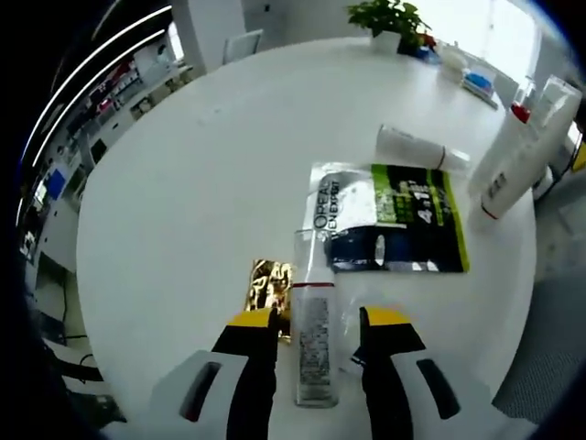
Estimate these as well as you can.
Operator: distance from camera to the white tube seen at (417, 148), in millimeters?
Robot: 184 millimeters
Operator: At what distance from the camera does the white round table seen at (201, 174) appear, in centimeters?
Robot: 21.8 centimeters
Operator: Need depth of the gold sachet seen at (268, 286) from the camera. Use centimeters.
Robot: 14.7 centimeters
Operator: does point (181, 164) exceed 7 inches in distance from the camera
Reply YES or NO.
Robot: YES
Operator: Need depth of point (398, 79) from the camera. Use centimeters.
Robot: 36.2 centimeters
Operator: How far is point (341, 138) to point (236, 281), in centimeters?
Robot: 20.2 centimeters
